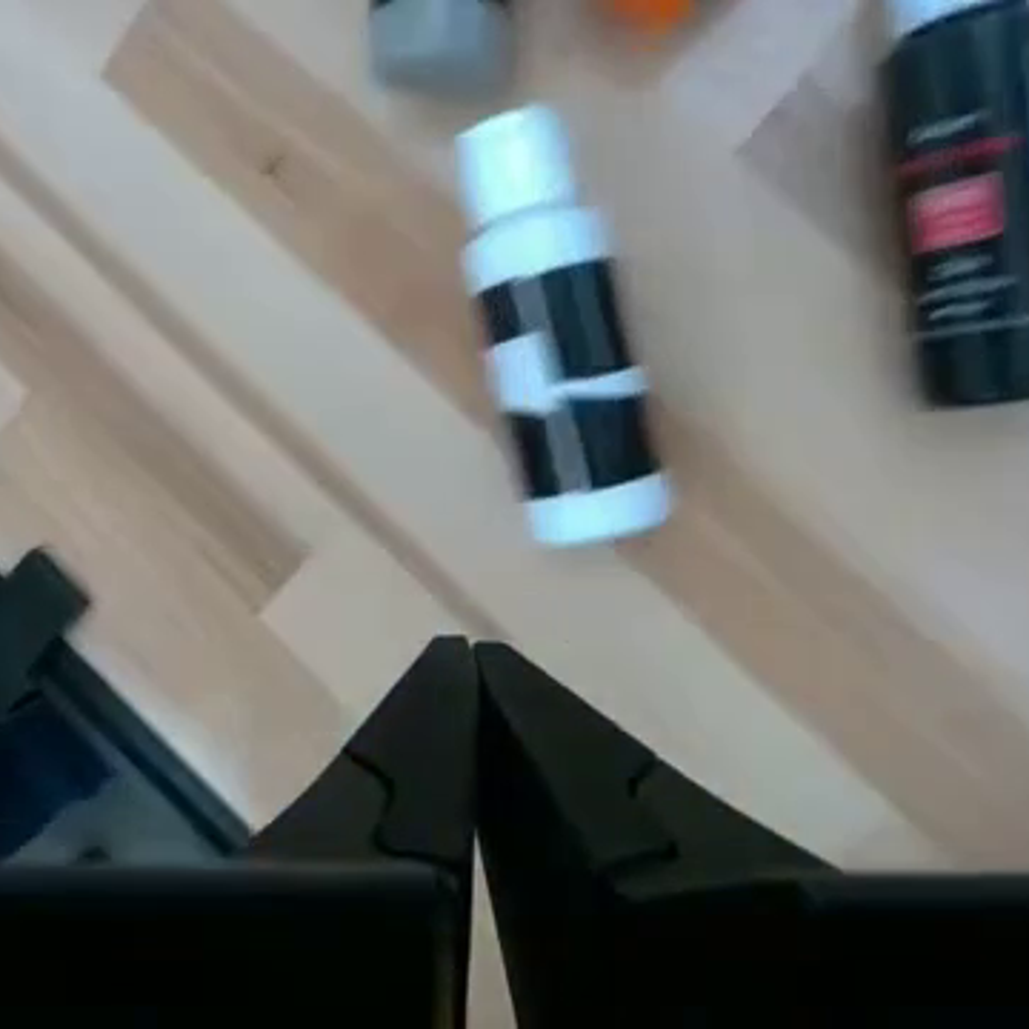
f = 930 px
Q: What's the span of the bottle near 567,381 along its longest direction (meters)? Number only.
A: 0.098
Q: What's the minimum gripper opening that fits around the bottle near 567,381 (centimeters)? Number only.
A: 3.0
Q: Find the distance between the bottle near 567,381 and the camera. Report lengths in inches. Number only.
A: 8.1
